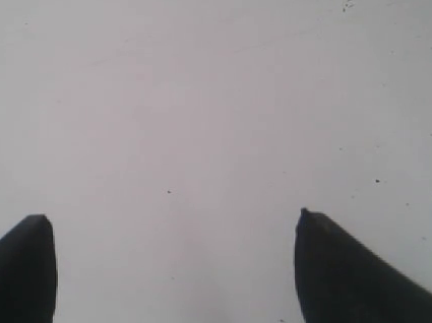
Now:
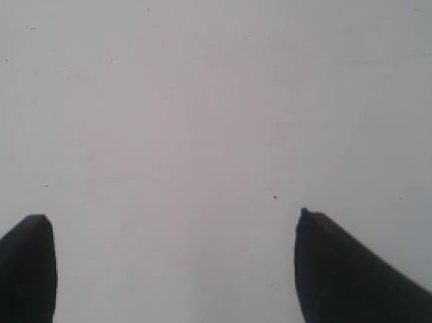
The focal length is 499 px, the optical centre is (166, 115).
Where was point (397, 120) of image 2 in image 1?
[276, 97]
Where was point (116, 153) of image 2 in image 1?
[6, 173]
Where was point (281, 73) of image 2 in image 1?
[166, 68]
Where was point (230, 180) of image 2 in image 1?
[125, 180]
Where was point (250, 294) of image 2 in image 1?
[153, 289]
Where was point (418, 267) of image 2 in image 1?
hidden
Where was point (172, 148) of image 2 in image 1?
[64, 159]
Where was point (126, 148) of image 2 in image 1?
[17, 166]
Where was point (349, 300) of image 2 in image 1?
on the gripper
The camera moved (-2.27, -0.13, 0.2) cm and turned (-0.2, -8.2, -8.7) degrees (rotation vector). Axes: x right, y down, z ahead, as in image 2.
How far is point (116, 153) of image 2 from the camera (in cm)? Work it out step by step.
Same point in image 1: (6, 173)
Lens distortion: small
Corrected for the turn = (6, 173) rotated by (0.2, 8.2, 8.7) degrees = (75, 151)
Shift in x = 75 - 116 = -41 px
Pixels from centre = 75 - 166 = -91 px
Depth = (focal length × move right - pixels from centre × move ahead) / shift = (499 × (-2.27) - (-91) × 0.2) / (-41) = (-1132.73 - (-18.2)) / (-41) = -1114.53 / (-41) = 27.2 cm
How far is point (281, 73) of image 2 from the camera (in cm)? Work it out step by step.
Same point in image 1: (166, 68)
Lens distortion: small
Corrected for the turn = (166, 68) rotated by (0.2, 8.2, 8.7) degrees = (245, 72)
Shift in x = 245 - 281 = -36 px
Pixels from centre = 245 - 166 = 79 px
Depth = (focal length × move right - pixels from centre × move ahead) / shift = (499 × (-2.27) - 79 × 0.2) / (-36) = (-1132.73 - 15.8) / (-36) = -1148.53 / (-36) = 31.9 cm
